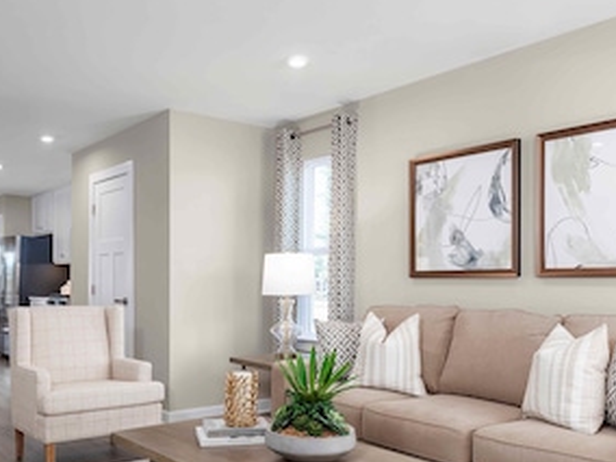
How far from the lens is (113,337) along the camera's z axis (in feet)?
13.8

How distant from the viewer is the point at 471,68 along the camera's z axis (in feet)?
13.4

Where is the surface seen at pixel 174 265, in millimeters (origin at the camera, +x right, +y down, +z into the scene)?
(-1057, 284, 4816)

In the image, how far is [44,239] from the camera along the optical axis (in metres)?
8.70

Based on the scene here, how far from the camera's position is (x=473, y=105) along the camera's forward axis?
405 centimetres

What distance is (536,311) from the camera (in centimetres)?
364

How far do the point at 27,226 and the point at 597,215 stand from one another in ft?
27.9

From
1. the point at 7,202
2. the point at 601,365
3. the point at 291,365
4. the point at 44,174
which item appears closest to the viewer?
the point at 291,365

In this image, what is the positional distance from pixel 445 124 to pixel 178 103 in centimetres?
198

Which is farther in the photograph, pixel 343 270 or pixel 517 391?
pixel 343 270

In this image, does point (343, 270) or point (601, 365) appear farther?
point (343, 270)

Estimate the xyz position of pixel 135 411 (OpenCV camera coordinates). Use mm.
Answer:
(-1081, 1126, 3729)

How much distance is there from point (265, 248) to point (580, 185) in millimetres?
2685

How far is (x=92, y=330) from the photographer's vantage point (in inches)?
163

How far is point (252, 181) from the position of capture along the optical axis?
5.39 m

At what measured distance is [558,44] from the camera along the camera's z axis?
144 inches

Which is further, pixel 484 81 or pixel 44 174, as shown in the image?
pixel 44 174

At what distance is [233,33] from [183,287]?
211cm

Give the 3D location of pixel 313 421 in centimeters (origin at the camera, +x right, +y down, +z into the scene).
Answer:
(1, 70, 222)

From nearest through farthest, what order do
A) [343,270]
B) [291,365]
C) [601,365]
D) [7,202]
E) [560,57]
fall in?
[291,365] < [601,365] < [560,57] < [343,270] < [7,202]

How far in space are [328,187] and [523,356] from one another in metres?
2.32

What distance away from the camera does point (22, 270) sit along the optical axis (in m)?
8.54

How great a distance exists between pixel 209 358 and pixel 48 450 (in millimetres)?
1795
